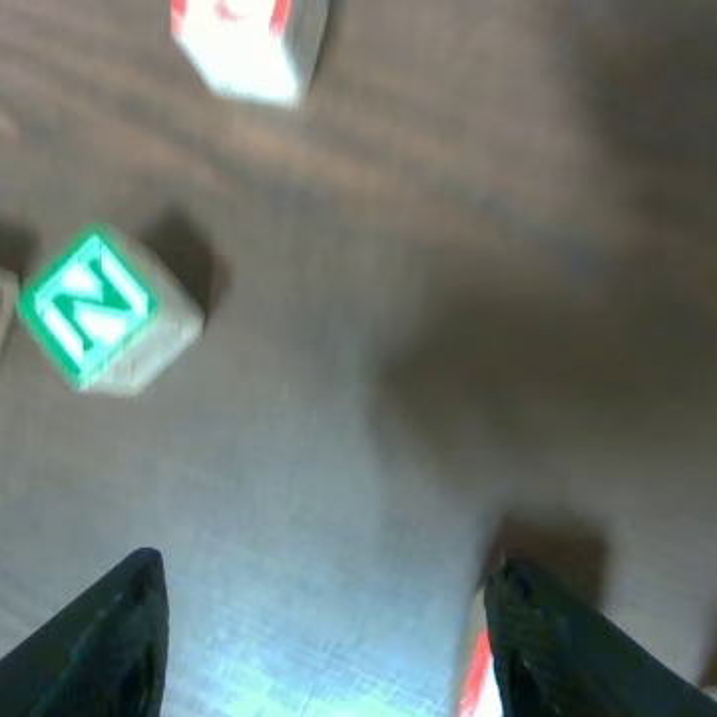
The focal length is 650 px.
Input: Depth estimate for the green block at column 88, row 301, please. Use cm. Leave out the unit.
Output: 15.6
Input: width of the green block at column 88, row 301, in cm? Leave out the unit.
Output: 3.0
